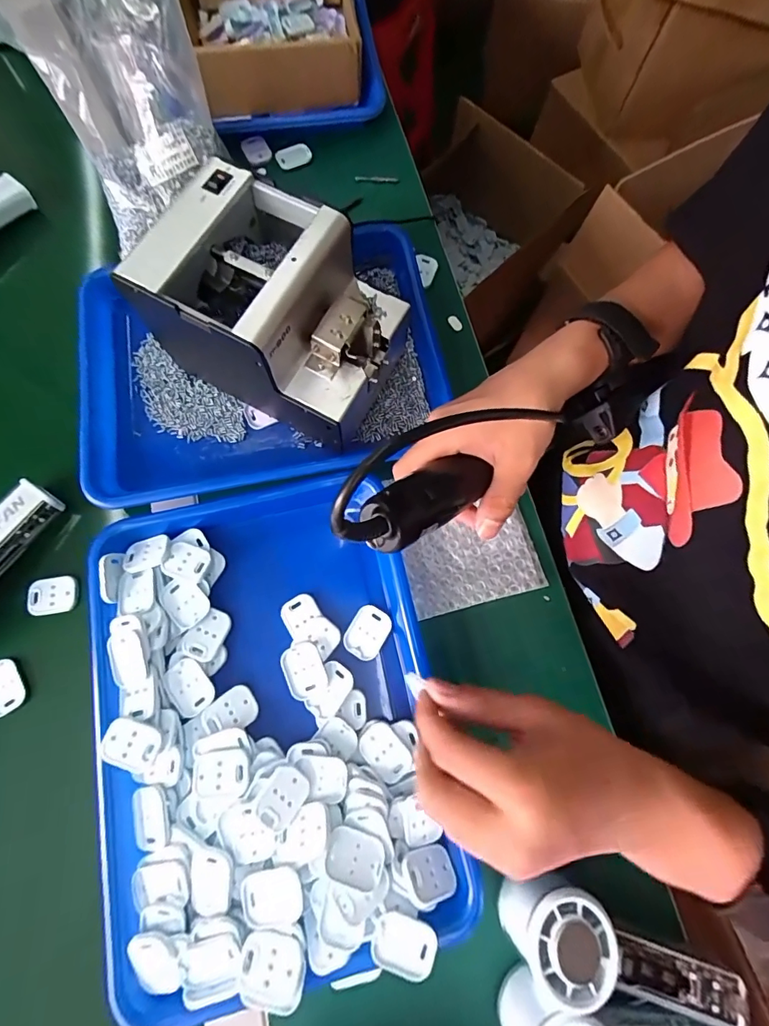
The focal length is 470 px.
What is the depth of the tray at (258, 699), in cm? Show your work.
Endpoints: (282, 486), (282, 1017)
Actual span ≈ 40.7 cm
Span in the image = 1017 − 486 = 531 px
Distance = focal length × actual span ÷ span in the image = 470 × 40.7 ÷ 531 = 36.0 cm
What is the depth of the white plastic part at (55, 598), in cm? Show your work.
Endpoints: (26, 596), (78, 596)
Actual span ≈ 4.4 cm
Span in the image = 78 − 26 = 52 px
Distance = focal length × actual span ÷ span in the image = 470 × 4.4 ÷ 52 = 39.8 cm
